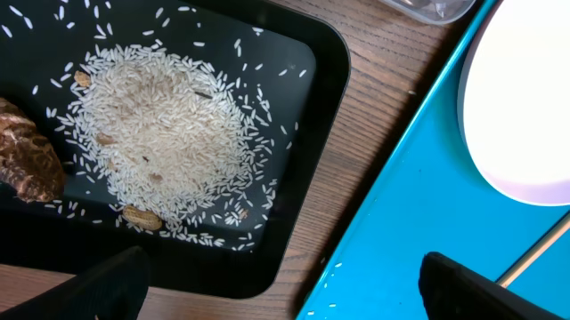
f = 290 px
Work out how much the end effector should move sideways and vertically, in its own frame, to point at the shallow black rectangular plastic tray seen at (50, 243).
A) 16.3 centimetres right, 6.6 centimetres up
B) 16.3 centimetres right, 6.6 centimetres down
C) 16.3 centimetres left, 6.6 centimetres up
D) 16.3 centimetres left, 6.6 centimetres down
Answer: D
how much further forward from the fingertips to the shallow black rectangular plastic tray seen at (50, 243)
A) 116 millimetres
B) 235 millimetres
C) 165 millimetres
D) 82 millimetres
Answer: D
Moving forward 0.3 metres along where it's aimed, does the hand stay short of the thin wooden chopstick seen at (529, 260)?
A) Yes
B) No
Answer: B
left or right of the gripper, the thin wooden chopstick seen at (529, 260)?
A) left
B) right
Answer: B
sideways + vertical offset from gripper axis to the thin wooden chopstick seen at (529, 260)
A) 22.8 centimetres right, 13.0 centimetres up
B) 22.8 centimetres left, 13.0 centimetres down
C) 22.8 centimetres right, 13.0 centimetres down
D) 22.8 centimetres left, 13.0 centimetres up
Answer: C
